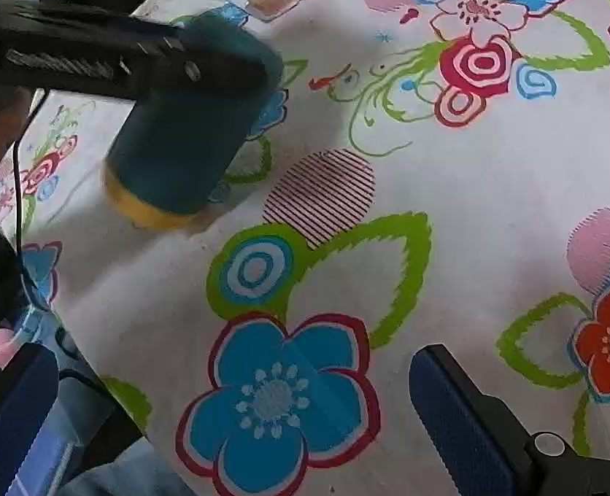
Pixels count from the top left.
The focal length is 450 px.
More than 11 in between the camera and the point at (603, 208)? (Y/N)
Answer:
N
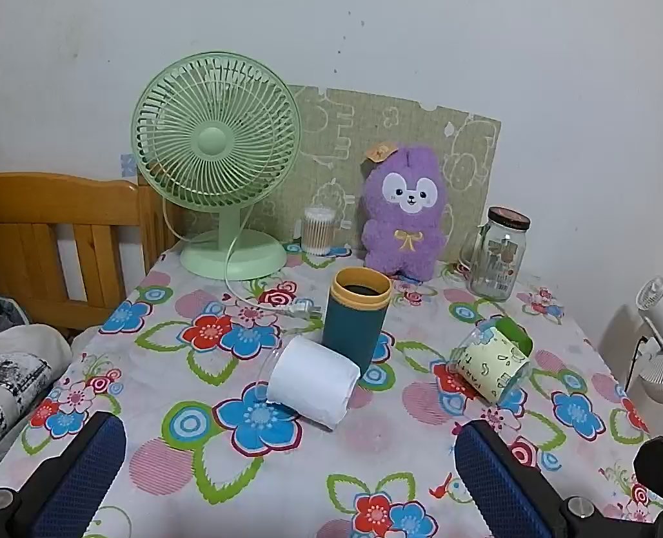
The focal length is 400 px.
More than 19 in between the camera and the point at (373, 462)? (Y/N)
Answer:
N
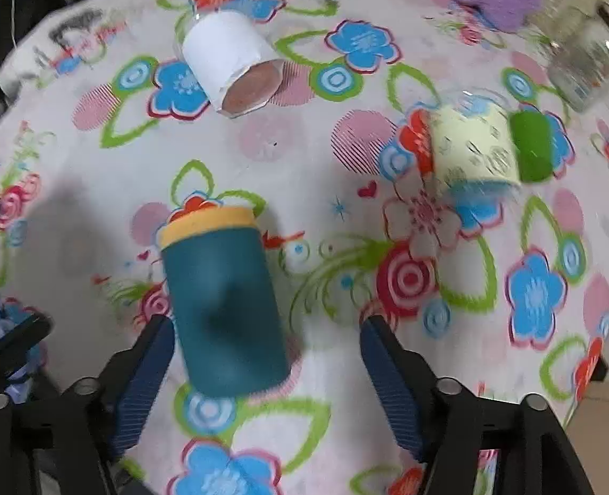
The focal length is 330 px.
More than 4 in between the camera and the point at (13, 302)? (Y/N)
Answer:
Y
